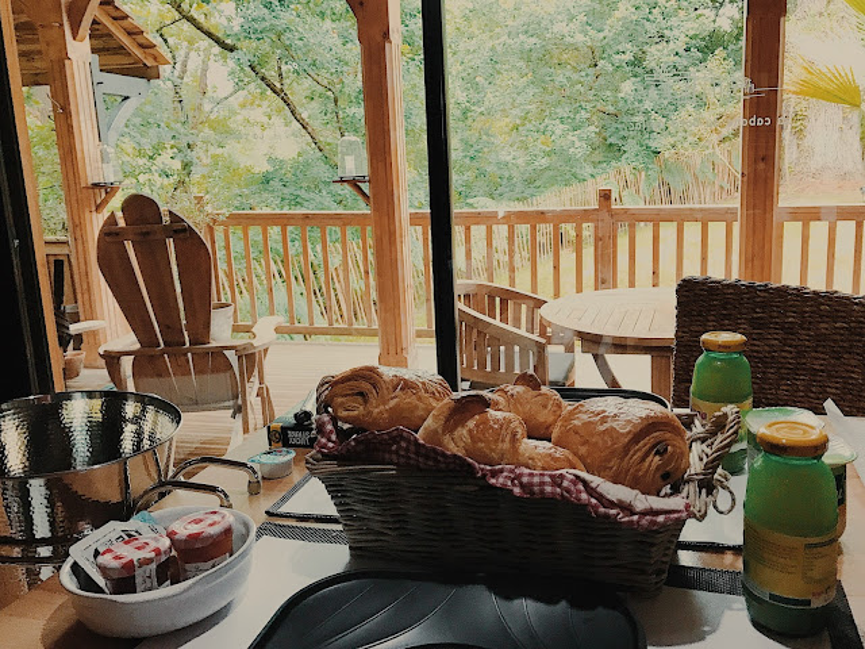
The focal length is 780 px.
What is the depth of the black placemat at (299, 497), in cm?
106.1
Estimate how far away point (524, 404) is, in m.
0.934
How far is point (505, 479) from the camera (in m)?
0.766
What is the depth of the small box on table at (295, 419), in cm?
129.3
